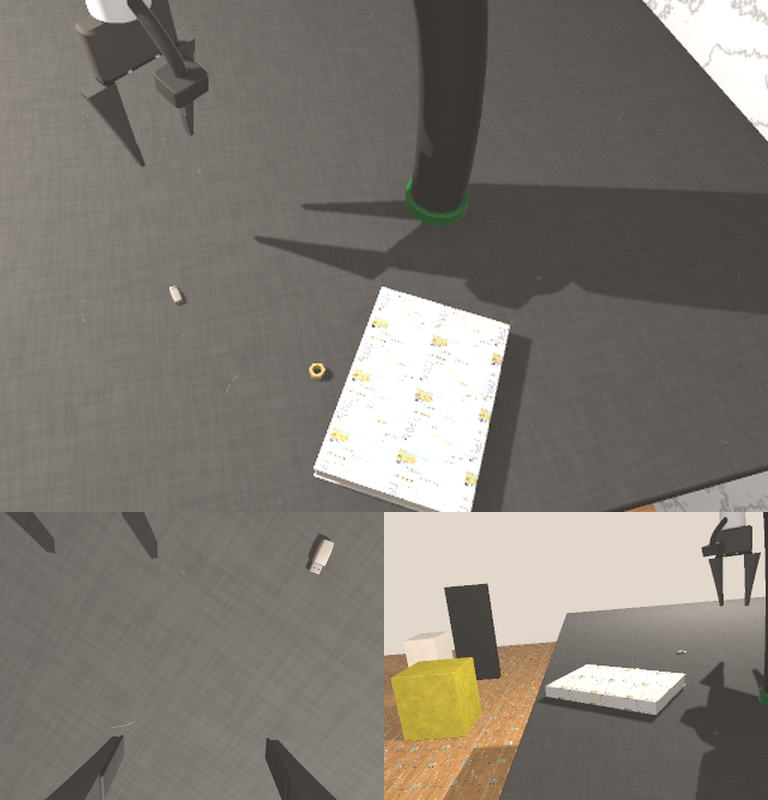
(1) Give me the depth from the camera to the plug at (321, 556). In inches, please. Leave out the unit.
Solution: 9
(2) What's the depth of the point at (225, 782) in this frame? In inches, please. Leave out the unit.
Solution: 11
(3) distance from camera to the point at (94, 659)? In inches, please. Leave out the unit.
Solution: 10
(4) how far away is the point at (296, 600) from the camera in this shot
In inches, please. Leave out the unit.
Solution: 9
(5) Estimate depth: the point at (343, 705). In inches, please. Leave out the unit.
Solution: 10
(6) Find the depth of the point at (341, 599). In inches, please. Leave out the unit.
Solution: 9
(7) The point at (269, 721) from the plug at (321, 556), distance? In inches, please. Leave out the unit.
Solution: 5
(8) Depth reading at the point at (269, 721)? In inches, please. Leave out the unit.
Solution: 10
